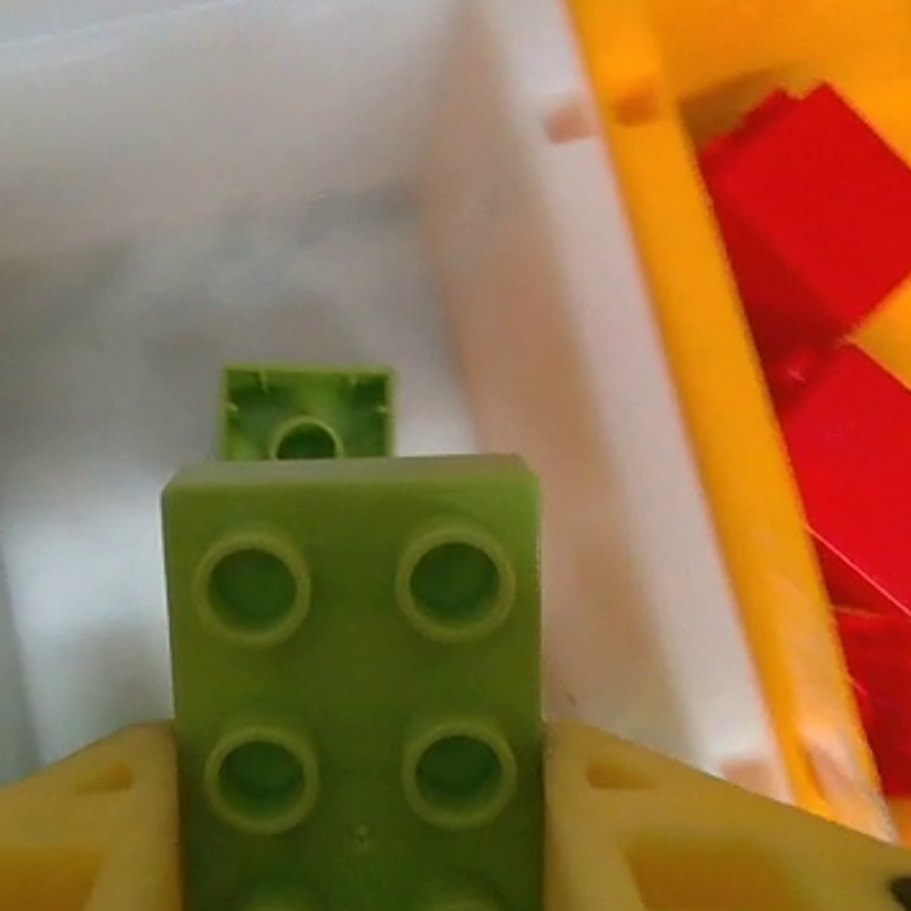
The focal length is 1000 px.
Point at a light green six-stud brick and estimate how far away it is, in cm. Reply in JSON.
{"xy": [357, 671], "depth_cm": 8.3}
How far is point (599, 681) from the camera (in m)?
0.157
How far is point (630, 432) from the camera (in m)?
0.129
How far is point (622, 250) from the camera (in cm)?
13.2
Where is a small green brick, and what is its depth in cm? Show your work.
Location: (311, 414)
Edges: (221, 413), (391, 413)
Size in pixels = 391 − 221 = 170 px
Physical size ≈ 3.0 cm
Distance = focal length × physical size / size in pixels = 1000 × 3.0 / 170 = 17.6 cm
